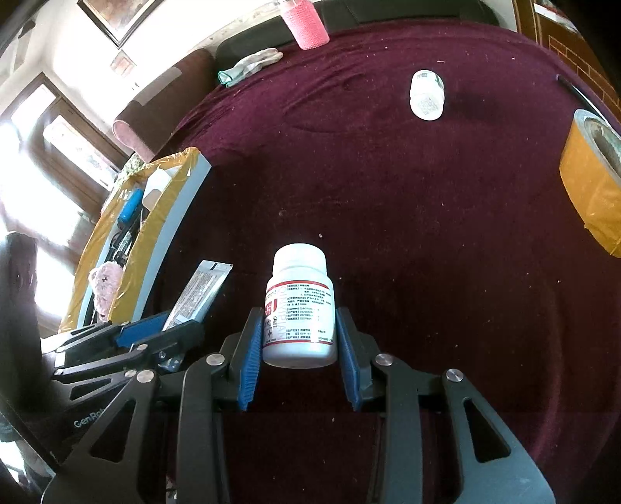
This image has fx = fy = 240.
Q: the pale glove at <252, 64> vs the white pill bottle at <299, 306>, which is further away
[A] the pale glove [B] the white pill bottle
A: [A]
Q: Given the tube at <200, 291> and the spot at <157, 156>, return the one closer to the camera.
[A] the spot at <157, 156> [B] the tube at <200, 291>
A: [B]
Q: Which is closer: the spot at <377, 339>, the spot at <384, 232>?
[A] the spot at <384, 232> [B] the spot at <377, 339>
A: [B]
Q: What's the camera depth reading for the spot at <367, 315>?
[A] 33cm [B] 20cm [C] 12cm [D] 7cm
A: [C]
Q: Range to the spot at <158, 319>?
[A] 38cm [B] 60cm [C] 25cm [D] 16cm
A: [D]
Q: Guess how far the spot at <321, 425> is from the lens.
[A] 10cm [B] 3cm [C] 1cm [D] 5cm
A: [A]
